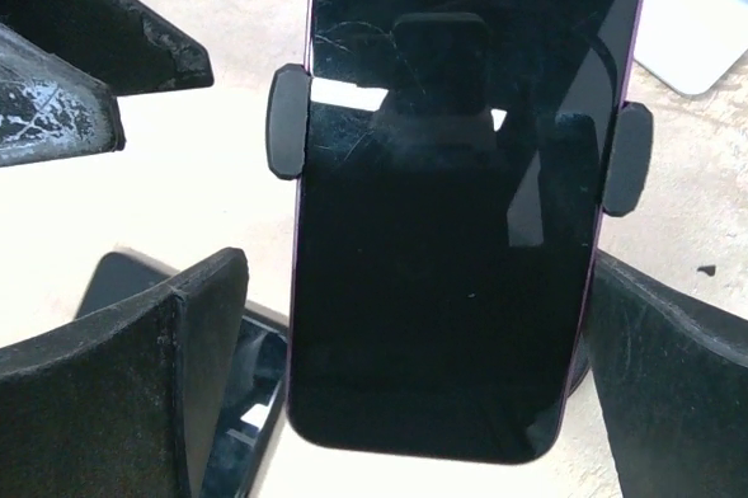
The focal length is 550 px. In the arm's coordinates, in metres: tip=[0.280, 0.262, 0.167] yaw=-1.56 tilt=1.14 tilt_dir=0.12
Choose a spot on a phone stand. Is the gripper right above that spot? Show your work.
Phone stand: pixel (713, 5)
Spot straight below the gripper: (409, 258)
Offset right in the picture ≈ 0.132 m
Offset up in the picture ≈ 0.151 m
Picture right, in the arm's axes = (cos(yaw), sin(yaw)) = (cos(-1.56), sin(-1.56)) = (0.011, -1.000)
Picture up, in the arm's axes = (-sin(yaw), cos(yaw)) = (1.000, 0.011)
Move = offset right × picture right + offset up × picture up = 0.132 × (0.011, -1.000) + 0.151 × (1.000, 0.011) = (0.152, -0.130) m
Goal = tip + move = (0.280, 0.262) + (0.152, -0.130) = (0.432, 0.132) m
Length of the move = √(0.152² + (-0.130)²) = 0.200 m
Lined up (within 0.02 m)? 0.200 ≥ 0.02, so no
